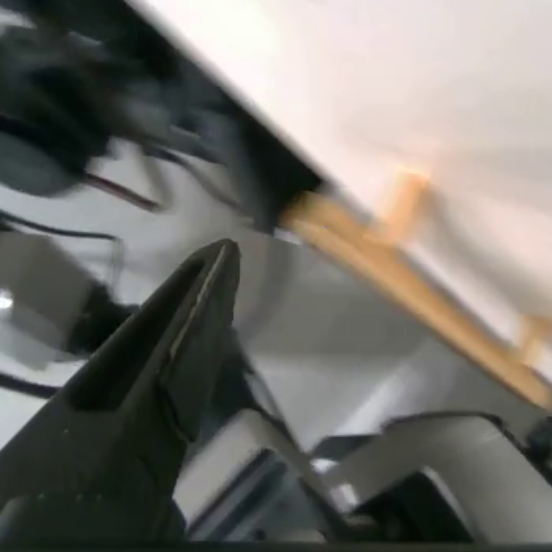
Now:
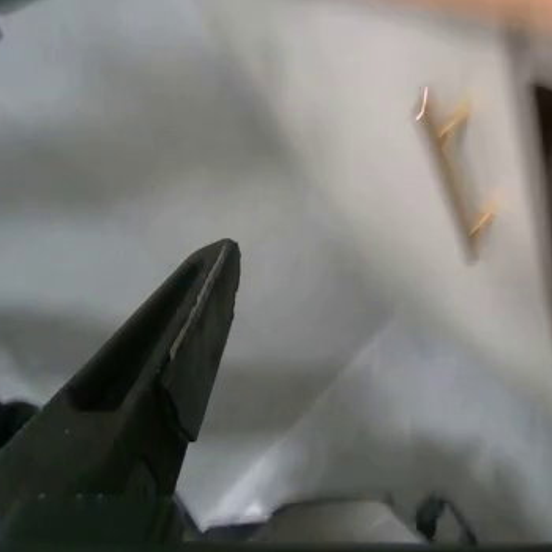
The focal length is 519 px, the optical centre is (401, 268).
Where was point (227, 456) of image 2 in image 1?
[351, 376]
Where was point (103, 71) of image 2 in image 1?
out of view
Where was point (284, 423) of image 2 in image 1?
[406, 346]
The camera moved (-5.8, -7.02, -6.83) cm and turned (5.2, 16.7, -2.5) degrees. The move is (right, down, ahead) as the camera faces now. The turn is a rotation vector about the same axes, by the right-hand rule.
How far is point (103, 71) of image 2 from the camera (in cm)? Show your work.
In image 1: out of view, so can't triangulate
Depth by eye ≈ 56.2 cm
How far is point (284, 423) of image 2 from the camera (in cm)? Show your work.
In image 1: (406, 346)
Lens distortion: small
With the camera's turn undone = (406, 346) rotated by (-5.2, -16.7, 2.5) degrees = (244, 396)
Parallax in x = 244 - 284 = -40 px
Pixels from centre = 244 - 401 = -157 px
Depth = (focal length · move right - pixels from centre · move ahead) / parallax = (519 · (-5.8) - (-157) · (-6.83)) / (-40) = (-3010.2 - 1072.31) / (-40) = -4082.51 / (-40) = 102.1 cm
